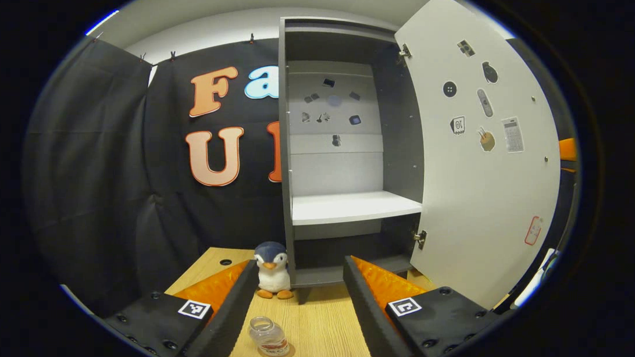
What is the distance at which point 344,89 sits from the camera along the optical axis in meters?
0.662

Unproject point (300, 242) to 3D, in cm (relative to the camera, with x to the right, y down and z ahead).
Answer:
(-5.7, 27.2, 65.3)

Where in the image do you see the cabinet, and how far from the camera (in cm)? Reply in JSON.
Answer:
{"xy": [342, 152], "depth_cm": 67.2}

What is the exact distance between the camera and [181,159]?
0.779m

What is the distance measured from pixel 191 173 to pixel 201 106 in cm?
40.6

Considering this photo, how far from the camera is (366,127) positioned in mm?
678

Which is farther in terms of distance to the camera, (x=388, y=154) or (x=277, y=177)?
(x=277, y=177)

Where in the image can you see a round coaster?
(291, 350)

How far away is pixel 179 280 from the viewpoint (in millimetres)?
467

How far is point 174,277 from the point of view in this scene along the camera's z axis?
669mm

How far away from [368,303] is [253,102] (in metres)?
0.941

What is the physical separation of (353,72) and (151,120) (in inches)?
43.07

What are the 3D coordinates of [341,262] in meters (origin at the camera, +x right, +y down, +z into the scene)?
(0.077, 0.287, 0.507)

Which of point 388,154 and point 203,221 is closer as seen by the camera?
point 388,154

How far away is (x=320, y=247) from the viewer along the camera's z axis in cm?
60.9

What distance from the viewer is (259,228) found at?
0.856m

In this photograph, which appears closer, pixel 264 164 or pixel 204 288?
pixel 204 288

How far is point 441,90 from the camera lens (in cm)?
30.8

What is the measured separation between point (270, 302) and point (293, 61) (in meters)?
1.009

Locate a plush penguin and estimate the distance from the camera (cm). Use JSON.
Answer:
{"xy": [273, 270], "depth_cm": 46.9}
